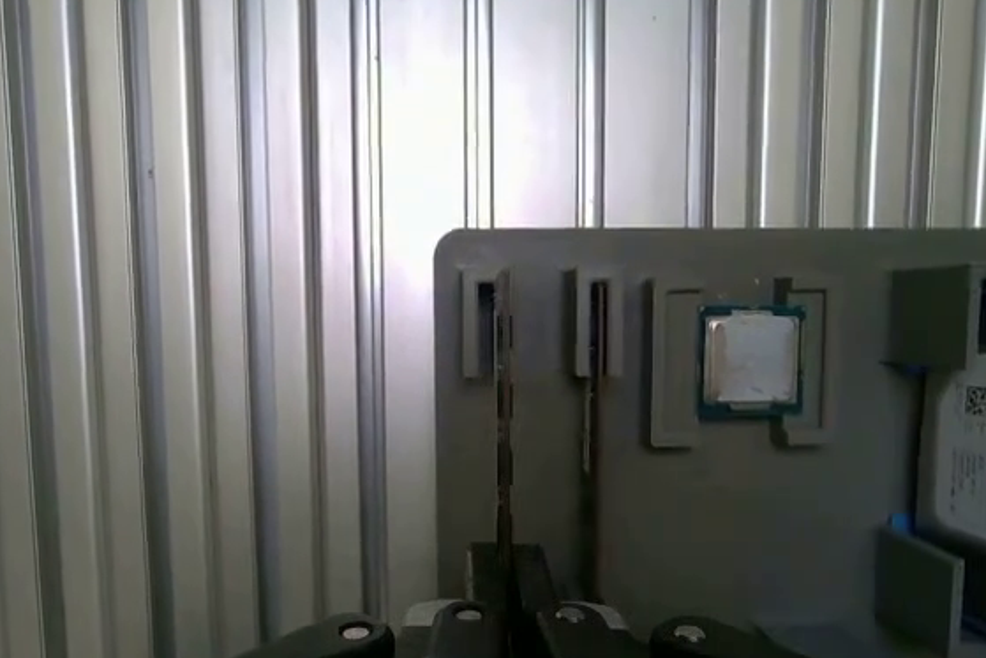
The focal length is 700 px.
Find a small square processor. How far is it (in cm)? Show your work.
Position in the image: (752, 344)
Edge pixels: (749, 414), (752, 307)
Apparent size = √((752 − 749)² + (414 − 307)²) = 107 px
Actual size ≈ 3.6 cm
Depth = focal length × actual size ÷ apparent size = 700 × 3.6 ÷ 107 = 23.6 cm
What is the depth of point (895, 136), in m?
0.244
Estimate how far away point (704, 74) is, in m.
0.241
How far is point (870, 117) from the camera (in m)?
0.244
